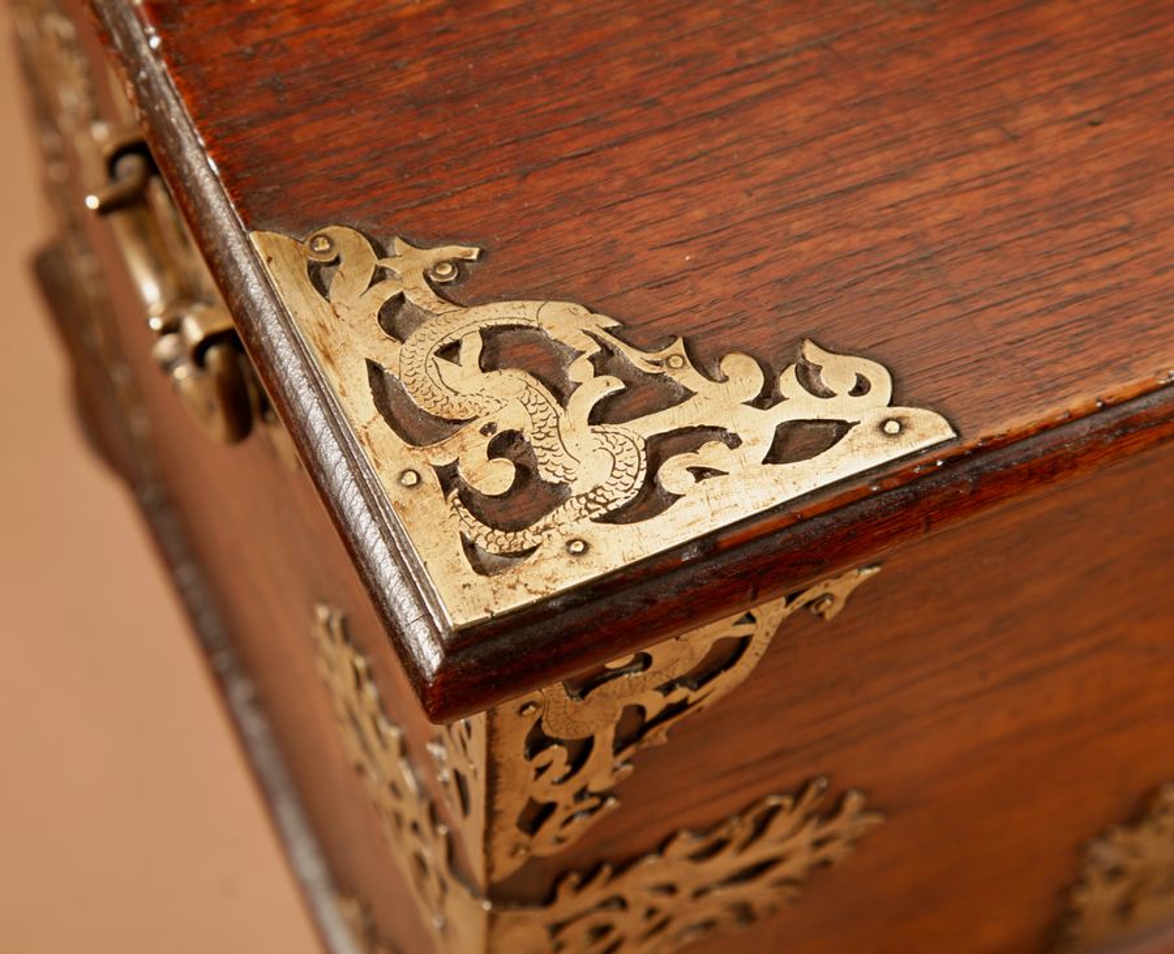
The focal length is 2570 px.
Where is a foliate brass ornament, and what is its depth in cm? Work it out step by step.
Pixel: (560, 424)
Edges: (309, 351), (951, 435)
Apparent size = √((951 − 309)² + (435 − 351)²) = 647 px
Real size ≈ 7.8 cm
Depth = focal length × real size / apparent size = 2570 × 7.8 / 647 = 31.0 cm
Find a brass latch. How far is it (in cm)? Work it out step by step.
Pixel: (175, 292)
Edges: (107, 131), (240, 439)
Apparent size = √((240 − 107)² + (439 − 131)²) = 335 px
Real size ≈ 4.8 cm
Depth = focal length × real size / apparent size = 2570 × 4.8 / 335 = 36.8 cm
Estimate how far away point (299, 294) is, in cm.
31.8
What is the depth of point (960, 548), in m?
0.34
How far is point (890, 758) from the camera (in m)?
0.38
